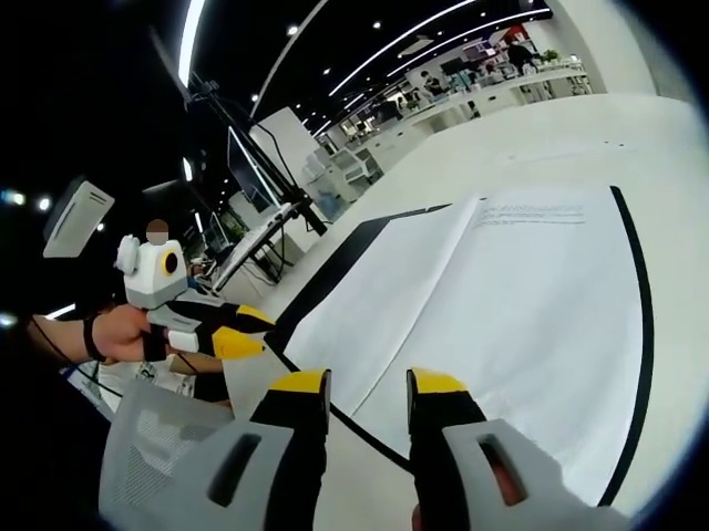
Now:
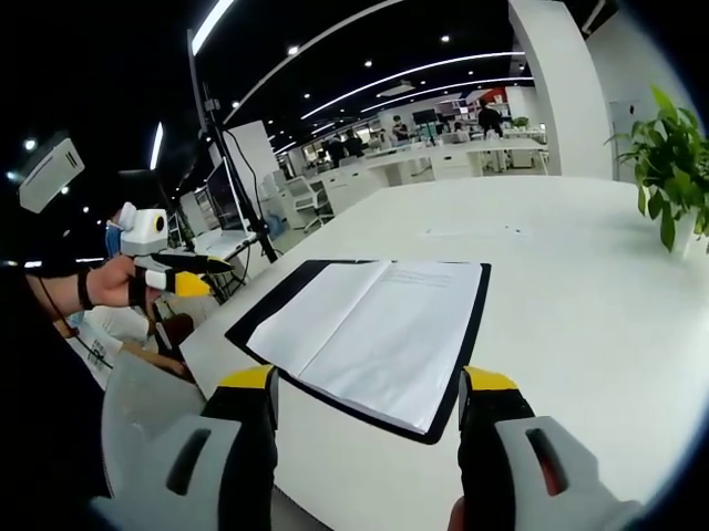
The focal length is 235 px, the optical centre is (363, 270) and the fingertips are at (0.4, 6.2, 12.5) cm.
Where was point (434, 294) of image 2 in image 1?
[569, 233]
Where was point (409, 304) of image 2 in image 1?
[532, 252]
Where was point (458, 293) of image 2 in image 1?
[602, 228]
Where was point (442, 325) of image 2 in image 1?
[603, 277]
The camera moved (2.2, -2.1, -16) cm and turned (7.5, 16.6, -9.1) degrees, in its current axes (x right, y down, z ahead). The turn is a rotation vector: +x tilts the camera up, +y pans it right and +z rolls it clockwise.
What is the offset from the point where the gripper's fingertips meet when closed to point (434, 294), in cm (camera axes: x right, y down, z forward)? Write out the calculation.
In image 1: (569, 233)
Lens distortion: too large to triangulate
Depth ≈ 35.5 cm
Right of the camera ≈ 11.2 cm
Down from the camera ≈ 3.8 cm
From the fingertips = (right, down, depth) − fingertips = (11.2, 3.8, 35.5) − (0.4, 6.2, 12.5) = (10.8, -2.4, 23.0) cm
Is that point where the fingertips would close? no
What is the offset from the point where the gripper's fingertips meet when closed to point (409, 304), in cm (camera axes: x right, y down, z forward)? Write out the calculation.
In image 1: (532, 252)
Lens distortion: too large to triangulate
Depth ≈ 35.4 cm
Right of the camera ≈ 7.1 cm
Down from the camera ≈ 5.2 cm
From the fingertips = (right, down, depth) − fingertips = (7.1, 5.2, 35.4) − (0.4, 6.2, 12.5) = (6.7, -1.0, 22.9) cm
Is that point where the fingertips would close? no
